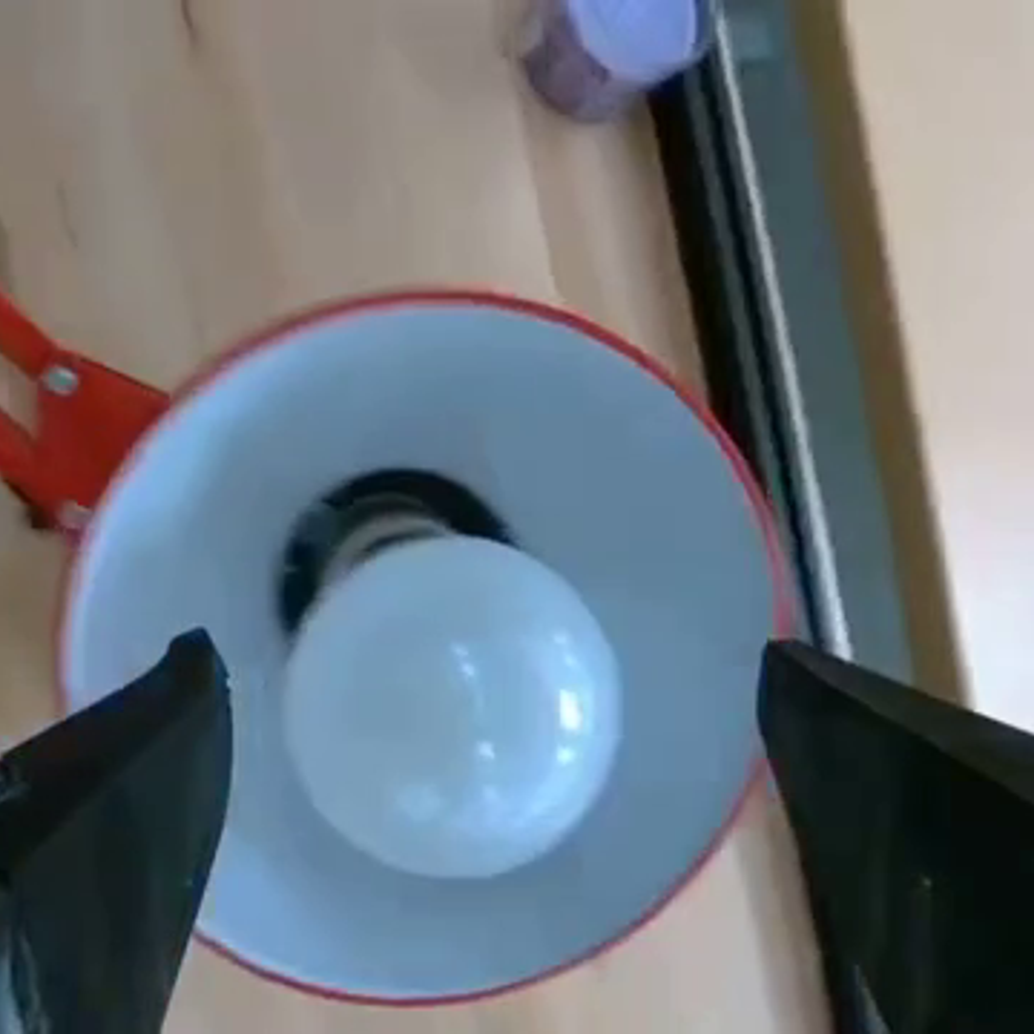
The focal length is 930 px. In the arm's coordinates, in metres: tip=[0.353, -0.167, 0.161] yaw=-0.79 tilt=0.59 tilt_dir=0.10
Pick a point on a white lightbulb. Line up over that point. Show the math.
White lightbulb: at (452, 713)
Going straight down, the gripper lands at: (363, 659)
Gap right in the picture ~ 0.013 m
Gap up in the picture ~ -0.009 m
Picture right, in the arm's axes = (cos(yaw), sin(yaw)) = (cos(-0.79), sin(-0.79)) = (0.704, -0.710)
Picture up, in the arm's axes = (-sin(yaw), cos(yaw)) = (0.710, 0.704)
Move = gap right * picture right + gap up * picture up = 0.013 * (0.704, -0.710) + (-0.009) * (0.710, 0.704) = (0.003, -0.016) m
Goal = tip + move = (0.353, -0.167) + (0.003, -0.016) = (0.356, -0.183) m
Distance to move = sqrt(0.003**2 + (-0.016)**2) = 0.016 m
Already lined up (within 0.02 m)? 0.016 < 0.02, so yes
